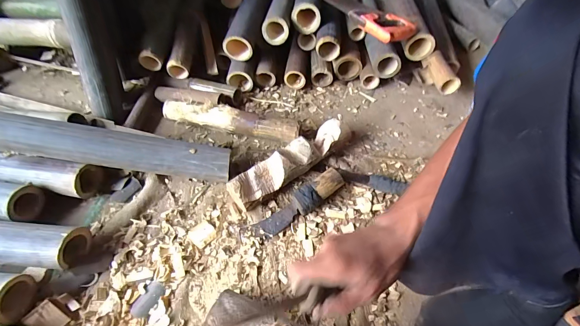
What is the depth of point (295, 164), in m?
0.635
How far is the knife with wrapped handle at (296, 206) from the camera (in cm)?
60.3
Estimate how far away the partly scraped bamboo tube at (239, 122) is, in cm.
75.7
